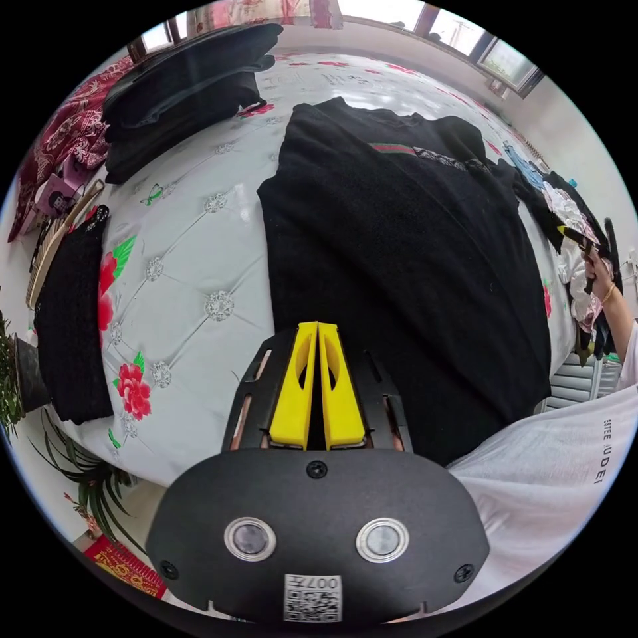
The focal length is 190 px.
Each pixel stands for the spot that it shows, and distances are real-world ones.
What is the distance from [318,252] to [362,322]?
96mm

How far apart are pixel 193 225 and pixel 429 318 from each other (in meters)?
0.353

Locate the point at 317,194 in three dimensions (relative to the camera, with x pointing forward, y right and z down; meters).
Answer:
(0.210, -0.007, -0.169)

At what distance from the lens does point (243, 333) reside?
21.0 centimetres

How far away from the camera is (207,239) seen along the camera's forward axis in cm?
21.5

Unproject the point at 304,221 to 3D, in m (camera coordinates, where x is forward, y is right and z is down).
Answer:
(0.212, -0.022, -0.127)

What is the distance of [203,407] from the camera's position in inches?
7.70

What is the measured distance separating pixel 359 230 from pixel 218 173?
262 mm

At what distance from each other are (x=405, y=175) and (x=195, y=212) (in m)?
0.337

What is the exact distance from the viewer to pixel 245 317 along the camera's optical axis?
0.696ft

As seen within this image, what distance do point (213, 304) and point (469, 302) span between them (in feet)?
1.135

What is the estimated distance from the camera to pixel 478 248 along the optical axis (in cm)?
22.8

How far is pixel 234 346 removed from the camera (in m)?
0.208

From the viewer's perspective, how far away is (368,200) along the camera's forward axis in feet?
0.712

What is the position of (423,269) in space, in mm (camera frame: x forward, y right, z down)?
(215, 129, -71)

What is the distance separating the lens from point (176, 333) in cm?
20.4

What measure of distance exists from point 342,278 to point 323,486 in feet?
0.648

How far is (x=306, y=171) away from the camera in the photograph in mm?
211
